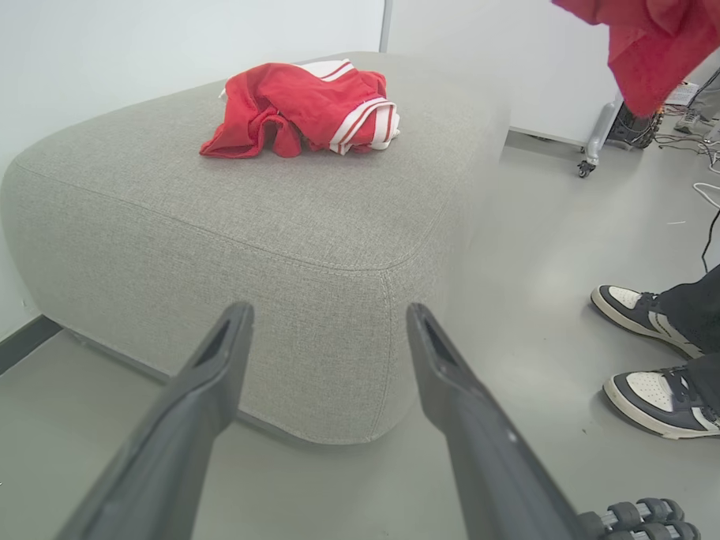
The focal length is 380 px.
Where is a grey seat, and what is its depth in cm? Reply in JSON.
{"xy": [261, 212], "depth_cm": 36.3}
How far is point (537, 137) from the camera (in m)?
1.787
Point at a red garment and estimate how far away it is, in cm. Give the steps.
Pixel: (301, 107)
Edge pixels: (224, 112), (395, 105)
Span in pixels = √((395 - 224)² + (112 - 105)²) = 171 px
Actual span ≈ 18.2 cm
Distance = focal length × actual span / span in pixels = 380 × 18.2 / 171 = 40.4 cm
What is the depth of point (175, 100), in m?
0.559
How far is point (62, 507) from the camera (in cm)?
46.7
